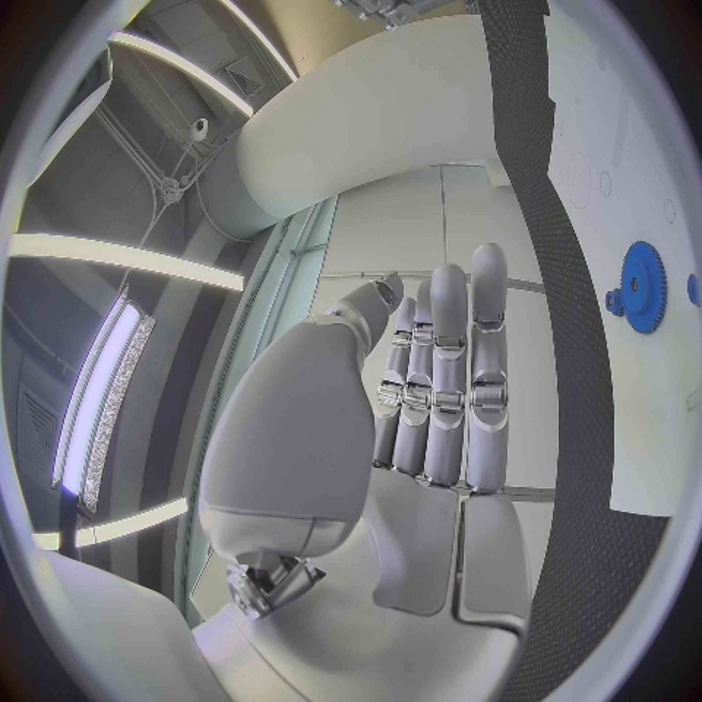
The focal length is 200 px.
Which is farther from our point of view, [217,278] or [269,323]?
[269,323]

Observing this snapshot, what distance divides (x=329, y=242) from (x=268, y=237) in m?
0.720

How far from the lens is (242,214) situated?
149.3 cm

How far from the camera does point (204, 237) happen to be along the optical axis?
59.40 inches

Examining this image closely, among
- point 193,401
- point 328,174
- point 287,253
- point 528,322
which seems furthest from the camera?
point 287,253

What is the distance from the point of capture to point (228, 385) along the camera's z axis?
1588 millimetres

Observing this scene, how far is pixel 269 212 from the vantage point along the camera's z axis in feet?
4.856

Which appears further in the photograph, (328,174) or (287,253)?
(287,253)

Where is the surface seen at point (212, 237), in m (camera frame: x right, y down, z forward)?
(-1.436, -0.934, 1.587)

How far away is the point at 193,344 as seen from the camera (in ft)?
5.188

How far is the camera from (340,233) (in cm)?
155.1

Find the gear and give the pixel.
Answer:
[639, 285]

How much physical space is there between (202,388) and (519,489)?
7.576ft

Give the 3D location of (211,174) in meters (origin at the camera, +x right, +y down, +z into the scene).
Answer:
(-1.268, -1.261, 1.219)

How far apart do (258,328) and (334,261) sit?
928 mm

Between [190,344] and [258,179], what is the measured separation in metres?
1.369

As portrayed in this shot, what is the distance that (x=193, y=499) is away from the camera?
1276 mm

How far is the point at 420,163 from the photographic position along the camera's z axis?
97.5cm
